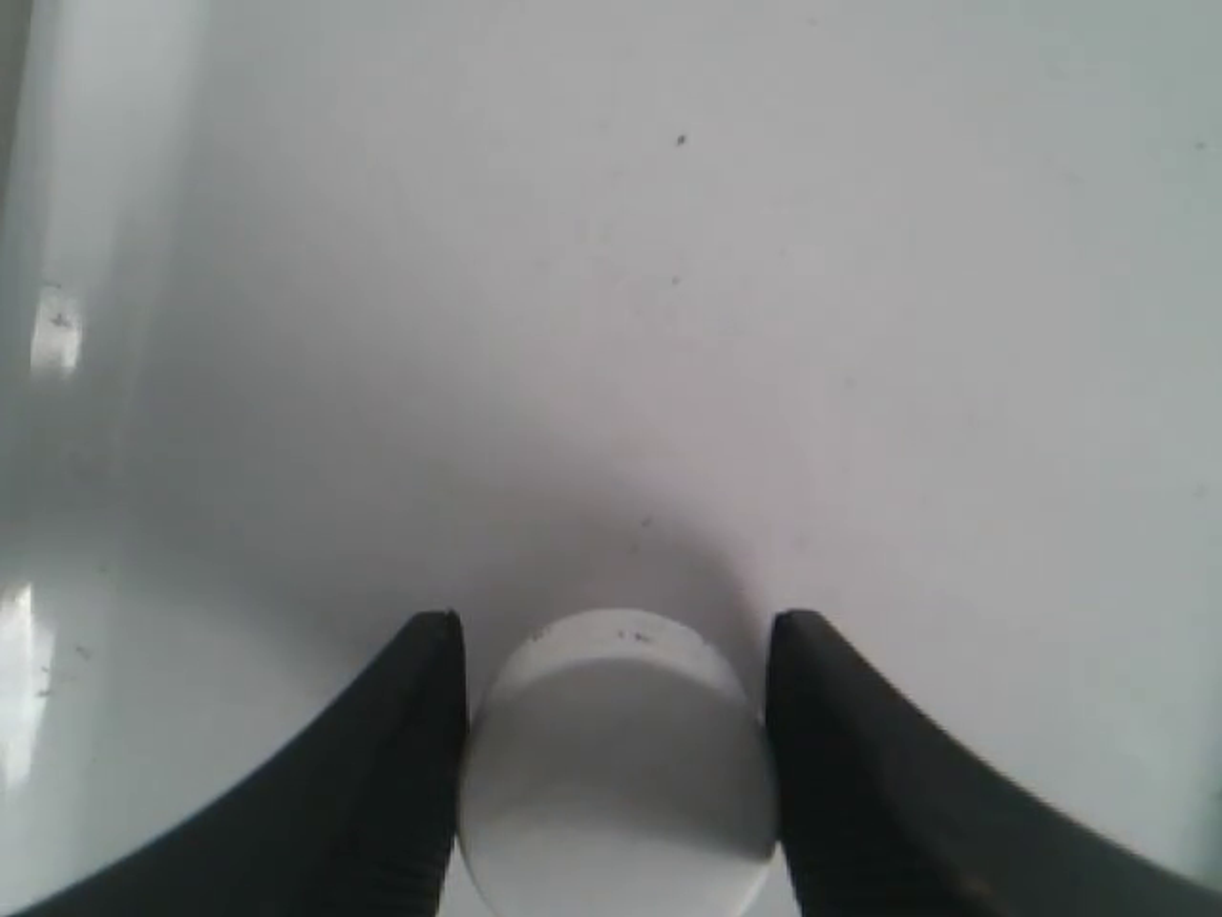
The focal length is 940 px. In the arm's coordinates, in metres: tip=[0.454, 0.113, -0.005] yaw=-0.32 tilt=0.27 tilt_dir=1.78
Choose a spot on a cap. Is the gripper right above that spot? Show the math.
Cap: at (621, 774)
Going straight down, the gripper lands at: (619, 693)
Error right in the picture: about 0.002 m
Error up in the picture: about -0.003 m
Picture right, in the arm's axes = (cos(yaw), sin(yaw)) = (cos(-0.32), sin(-0.32)) = (0.949, -0.315)
Picture up, in the arm's axes = (-sin(yaw), cos(yaw)) = (0.315, 0.949)
Move = error right * picture right + error up * picture up = 0.002 * (0.949, -0.315) + (-0.003) * (0.315, 0.949) = (0.001, -0.003) m
Goal = tip + move = (0.454, 0.113) + (0.001, -0.003) = (0.455, 0.110) m
Length of the move = sqrt(0.001^2 + (-0.003)^2) = 0.003 m
Lined up (within 0.02 m)? 0.003 < 0.02, so yes
